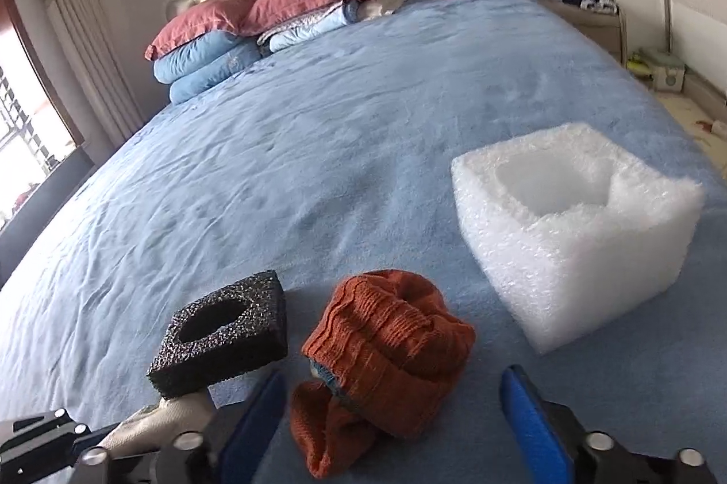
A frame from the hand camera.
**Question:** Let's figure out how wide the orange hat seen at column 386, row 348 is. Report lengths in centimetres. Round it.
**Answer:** About 5 centimetres across.

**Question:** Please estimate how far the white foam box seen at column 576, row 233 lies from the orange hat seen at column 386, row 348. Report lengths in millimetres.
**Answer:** approx 72 millimetres

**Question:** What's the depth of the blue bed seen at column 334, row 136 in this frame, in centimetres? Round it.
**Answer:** Roughly 34 centimetres from the viewpoint.

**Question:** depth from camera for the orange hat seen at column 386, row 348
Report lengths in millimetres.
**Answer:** I'd say 116 millimetres.

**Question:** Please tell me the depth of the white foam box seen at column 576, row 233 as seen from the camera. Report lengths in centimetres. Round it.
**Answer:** The depth is 10 centimetres.

